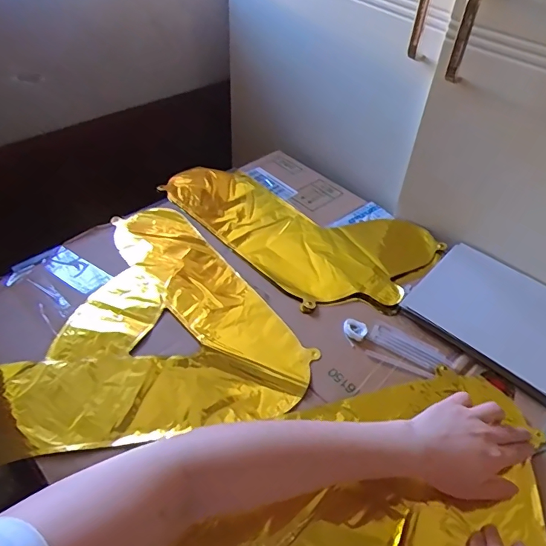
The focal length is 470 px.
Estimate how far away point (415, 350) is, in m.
0.55
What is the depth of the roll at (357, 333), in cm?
55.7
